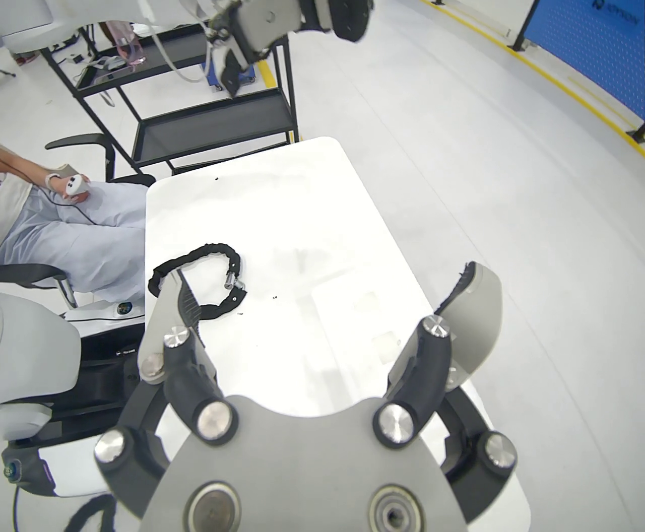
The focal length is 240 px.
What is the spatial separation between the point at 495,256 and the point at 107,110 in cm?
318.9

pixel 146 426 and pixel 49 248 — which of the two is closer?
pixel 146 426

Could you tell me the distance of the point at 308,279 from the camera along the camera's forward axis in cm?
54.7

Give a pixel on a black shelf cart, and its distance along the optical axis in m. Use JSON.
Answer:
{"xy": [201, 115], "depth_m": 1.190}

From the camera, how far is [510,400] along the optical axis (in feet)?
2.971

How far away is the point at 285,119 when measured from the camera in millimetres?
1153

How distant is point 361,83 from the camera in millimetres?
2004

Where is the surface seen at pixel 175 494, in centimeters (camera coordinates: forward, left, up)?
(4.6, 2.9, -5.0)

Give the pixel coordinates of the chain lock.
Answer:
(201,283)

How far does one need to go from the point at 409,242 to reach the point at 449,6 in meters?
3.729

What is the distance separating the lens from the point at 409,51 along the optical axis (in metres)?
2.232

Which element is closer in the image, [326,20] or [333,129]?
[326,20]

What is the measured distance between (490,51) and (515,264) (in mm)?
2517

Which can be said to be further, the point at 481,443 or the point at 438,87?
the point at 438,87

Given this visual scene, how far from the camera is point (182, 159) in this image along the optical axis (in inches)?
63.81

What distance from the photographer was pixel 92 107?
80.41 inches

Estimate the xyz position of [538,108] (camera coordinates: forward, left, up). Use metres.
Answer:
(1.732, -1.828, 1.201)

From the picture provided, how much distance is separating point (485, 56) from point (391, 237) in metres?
2.936

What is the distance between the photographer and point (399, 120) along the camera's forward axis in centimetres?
174.6
